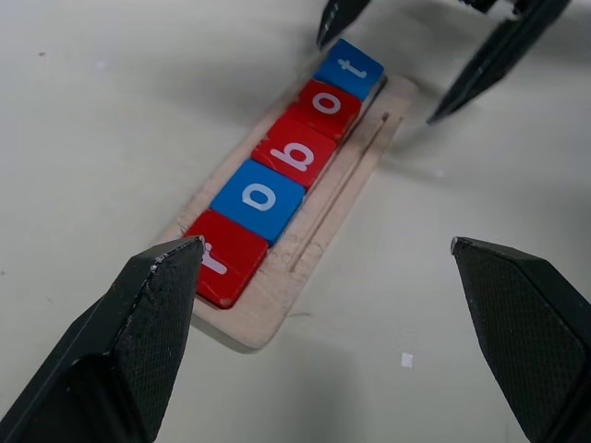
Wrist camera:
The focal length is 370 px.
the wooden tray at x=269, y=318 to point x=512, y=370 dist:
8.4 cm
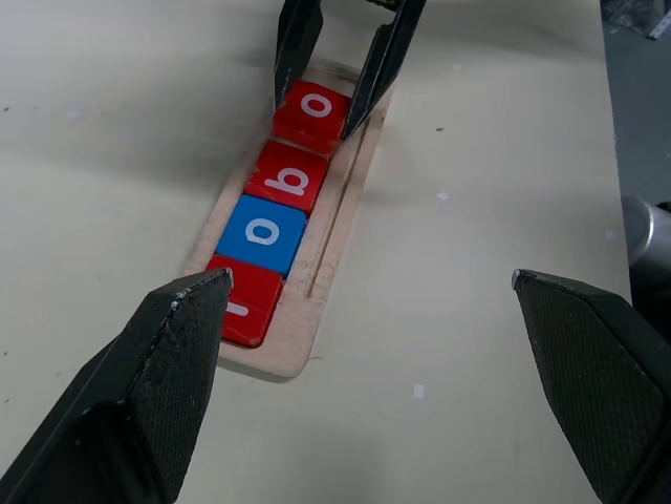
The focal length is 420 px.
the wooden tray at x=332, y=228 to point x=257, y=132 dist:
6.2 cm
